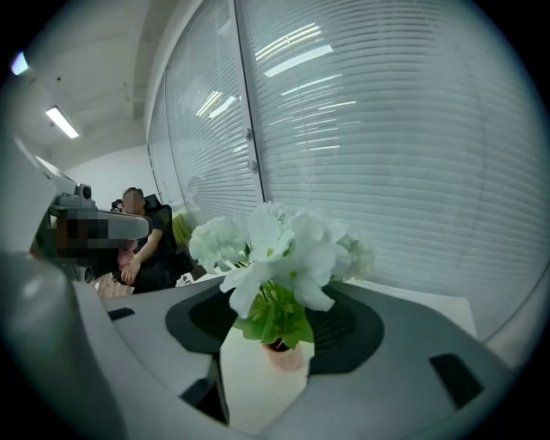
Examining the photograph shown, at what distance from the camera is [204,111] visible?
0.480 metres

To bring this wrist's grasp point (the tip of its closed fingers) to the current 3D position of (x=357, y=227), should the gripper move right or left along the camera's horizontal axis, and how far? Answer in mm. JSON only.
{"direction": "right", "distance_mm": 223}

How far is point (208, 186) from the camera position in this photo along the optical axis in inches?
27.39

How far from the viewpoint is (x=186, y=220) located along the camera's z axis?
1371 mm

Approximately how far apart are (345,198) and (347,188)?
0.088 feet

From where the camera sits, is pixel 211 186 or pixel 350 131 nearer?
pixel 350 131

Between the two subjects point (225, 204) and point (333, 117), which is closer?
point (333, 117)

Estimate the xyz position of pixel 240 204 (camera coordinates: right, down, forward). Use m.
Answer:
(-0.148, -0.053, 0.560)

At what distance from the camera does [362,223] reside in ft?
0.950

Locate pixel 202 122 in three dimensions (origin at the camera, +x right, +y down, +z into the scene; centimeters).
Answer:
(-35.9, -47.6, 51.9)

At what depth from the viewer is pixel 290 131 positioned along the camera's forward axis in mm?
313

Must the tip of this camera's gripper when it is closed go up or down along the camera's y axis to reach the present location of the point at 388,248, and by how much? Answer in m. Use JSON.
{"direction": "down", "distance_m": 0.028}

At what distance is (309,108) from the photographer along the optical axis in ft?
0.841

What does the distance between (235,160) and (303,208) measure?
324 mm

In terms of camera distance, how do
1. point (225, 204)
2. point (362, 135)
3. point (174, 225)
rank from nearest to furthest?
point (362, 135) → point (225, 204) → point (174, 225)

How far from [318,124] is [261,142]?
18.3 centimetres

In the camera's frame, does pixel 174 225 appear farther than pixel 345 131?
Yes

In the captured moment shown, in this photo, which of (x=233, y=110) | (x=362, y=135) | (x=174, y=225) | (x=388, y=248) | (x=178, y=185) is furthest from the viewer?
(x=174, y=225)

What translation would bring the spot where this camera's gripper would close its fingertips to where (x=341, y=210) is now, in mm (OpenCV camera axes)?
(182, -69, 207)

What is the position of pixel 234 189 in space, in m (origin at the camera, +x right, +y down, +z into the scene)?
(-0.173, -0.121, 0.547)

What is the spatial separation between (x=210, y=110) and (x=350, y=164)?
608mm

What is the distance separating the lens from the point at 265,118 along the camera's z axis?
1.092 ft

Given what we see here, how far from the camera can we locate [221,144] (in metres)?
0.491

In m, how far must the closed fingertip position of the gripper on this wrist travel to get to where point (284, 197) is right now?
0.327

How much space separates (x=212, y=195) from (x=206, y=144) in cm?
27.7

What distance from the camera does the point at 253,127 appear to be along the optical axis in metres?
0.364

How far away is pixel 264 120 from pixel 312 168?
20.9 centimetres
